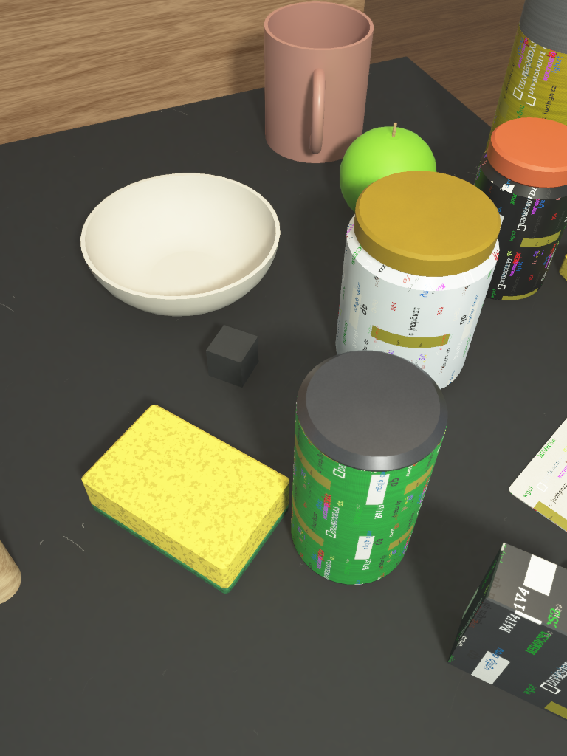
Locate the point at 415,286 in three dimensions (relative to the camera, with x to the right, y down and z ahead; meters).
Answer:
(0.072, -0.050, 0.379)

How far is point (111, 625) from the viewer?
359 millimetres

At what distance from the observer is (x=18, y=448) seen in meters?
0.43

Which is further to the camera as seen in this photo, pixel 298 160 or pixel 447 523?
pixel 298 160

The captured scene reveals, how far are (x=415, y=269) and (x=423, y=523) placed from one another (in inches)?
5.69

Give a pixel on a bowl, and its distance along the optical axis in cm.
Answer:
(181, 243), 54.8 cm

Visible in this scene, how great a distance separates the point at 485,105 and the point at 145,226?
1.73 meters

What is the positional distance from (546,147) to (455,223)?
0.11 m

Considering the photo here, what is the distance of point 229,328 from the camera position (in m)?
0.46

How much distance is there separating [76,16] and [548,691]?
0.72m

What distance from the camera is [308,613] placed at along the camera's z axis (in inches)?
14.34

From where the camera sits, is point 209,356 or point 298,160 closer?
point 209,356

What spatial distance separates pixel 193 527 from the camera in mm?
358

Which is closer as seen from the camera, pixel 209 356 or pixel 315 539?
pixel 315 539

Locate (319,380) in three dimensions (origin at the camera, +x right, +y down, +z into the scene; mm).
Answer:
(16, 1, 307)

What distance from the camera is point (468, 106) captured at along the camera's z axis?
6.482ft

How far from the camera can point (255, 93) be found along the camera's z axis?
0.71 m

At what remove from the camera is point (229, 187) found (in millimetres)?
535
